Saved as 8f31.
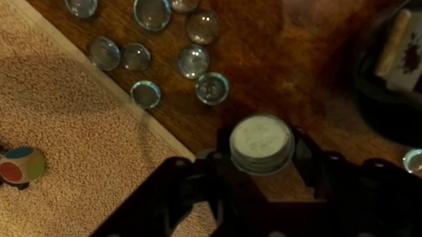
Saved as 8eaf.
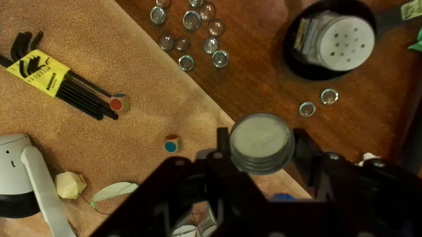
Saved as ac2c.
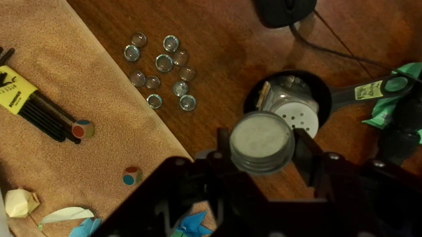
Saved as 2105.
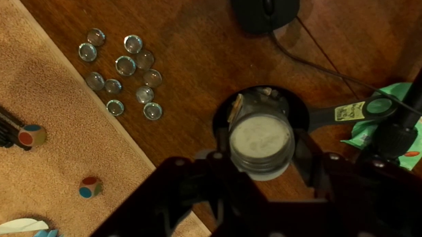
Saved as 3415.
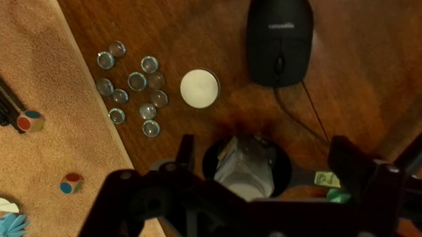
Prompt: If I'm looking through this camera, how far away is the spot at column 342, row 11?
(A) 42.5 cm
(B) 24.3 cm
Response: B

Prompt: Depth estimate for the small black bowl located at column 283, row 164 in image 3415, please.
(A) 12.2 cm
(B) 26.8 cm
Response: B

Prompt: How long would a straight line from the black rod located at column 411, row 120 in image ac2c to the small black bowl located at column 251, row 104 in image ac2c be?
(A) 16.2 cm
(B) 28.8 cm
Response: A

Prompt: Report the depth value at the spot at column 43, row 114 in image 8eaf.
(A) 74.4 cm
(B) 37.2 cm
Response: B

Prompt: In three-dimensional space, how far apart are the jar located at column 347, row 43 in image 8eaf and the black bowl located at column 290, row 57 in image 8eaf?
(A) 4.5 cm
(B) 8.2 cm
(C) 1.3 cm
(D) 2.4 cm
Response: B

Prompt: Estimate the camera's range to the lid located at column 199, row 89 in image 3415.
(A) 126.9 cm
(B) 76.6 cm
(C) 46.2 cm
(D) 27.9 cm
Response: D

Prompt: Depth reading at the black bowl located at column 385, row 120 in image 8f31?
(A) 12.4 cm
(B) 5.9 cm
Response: A

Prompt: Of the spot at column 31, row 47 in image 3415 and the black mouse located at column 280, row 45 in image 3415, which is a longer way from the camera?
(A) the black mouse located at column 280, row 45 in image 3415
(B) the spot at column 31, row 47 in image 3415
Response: B

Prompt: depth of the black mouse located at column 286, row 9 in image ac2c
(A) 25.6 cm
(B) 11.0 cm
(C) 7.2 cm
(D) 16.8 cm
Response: A

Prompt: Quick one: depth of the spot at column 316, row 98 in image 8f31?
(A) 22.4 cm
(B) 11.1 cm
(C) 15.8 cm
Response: C

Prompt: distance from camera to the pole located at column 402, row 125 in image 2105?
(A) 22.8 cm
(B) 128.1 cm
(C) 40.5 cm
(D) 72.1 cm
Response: A

